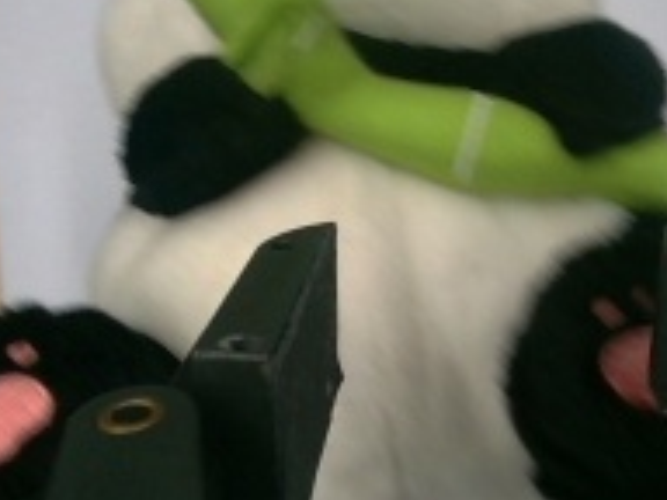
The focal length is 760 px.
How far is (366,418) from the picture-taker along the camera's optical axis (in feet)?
0.502

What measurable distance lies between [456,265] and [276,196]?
4.1cm

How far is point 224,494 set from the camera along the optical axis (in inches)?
2.91

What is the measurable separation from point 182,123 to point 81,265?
0.397ft

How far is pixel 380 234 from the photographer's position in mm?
158

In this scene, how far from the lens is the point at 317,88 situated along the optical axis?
158 millimetres

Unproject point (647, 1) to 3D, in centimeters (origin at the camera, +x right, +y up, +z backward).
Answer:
(12.2, 9.6, -27.7)

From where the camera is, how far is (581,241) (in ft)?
0.499

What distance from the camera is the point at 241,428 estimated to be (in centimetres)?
7.3

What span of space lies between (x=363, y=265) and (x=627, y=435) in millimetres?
62

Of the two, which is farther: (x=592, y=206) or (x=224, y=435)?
(x=592, y=206)

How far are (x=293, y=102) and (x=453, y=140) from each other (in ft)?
0.116

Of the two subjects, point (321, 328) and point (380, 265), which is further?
point (380, 265)

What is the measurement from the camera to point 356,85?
0.515 ft

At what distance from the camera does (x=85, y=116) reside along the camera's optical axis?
0.950 ft

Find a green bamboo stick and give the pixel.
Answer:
(383, 85)

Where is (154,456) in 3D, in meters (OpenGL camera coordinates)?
(-0.014, -0.017, -0.064)
